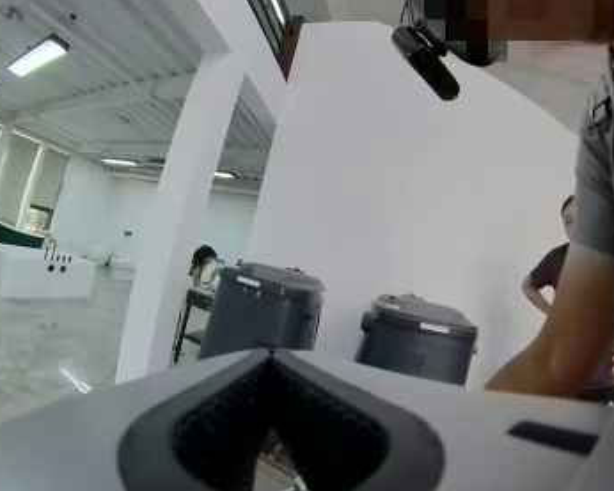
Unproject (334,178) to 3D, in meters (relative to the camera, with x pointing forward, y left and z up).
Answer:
(2.233, -0.240, 0.567)

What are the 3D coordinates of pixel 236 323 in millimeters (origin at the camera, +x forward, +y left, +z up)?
(1381, 366, -425)

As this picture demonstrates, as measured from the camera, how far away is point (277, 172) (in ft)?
7.693

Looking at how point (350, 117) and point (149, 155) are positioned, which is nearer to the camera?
point (350, 117)

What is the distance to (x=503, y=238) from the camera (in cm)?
192.4

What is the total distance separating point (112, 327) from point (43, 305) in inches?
41.03

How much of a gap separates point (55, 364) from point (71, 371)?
17.6 cm

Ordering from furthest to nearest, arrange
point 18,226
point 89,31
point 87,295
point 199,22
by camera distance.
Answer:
1. point 18,226
2. point 87,295
3. point 89,31
4. point 199,22

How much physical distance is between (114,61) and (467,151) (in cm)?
336.0

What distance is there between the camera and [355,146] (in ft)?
7.289

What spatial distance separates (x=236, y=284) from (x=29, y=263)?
3.485 meters

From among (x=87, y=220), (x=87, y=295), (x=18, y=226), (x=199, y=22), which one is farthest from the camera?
(x=87, y=220)

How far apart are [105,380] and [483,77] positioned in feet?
14.505

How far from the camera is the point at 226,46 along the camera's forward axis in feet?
4.578

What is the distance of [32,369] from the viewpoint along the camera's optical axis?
1.464 meters

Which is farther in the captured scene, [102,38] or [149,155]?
[149,155]

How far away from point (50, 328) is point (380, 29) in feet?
16.115

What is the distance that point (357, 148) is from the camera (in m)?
2.217

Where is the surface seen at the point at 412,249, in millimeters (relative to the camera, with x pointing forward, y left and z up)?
(2059, -817, -34)

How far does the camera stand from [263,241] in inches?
90.52

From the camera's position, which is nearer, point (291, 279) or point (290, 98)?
point (291, 279)

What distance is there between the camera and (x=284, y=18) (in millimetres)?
2350

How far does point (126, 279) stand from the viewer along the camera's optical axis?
535.8 cm
